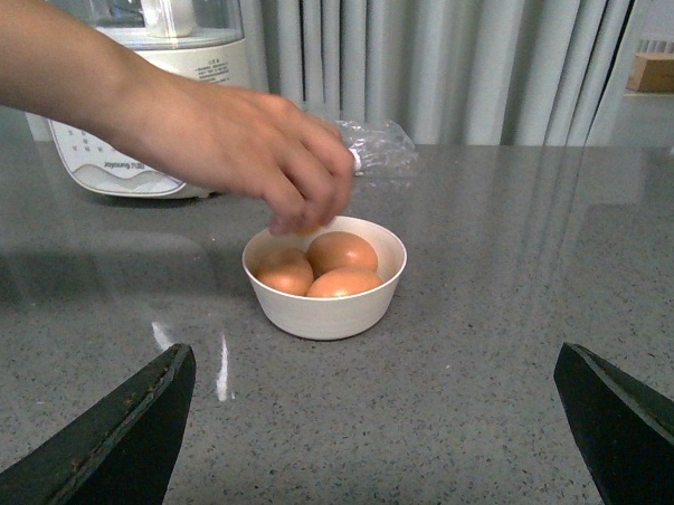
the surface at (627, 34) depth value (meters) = 0.631
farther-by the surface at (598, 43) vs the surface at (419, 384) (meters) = 0.361
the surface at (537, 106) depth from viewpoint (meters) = 0.691
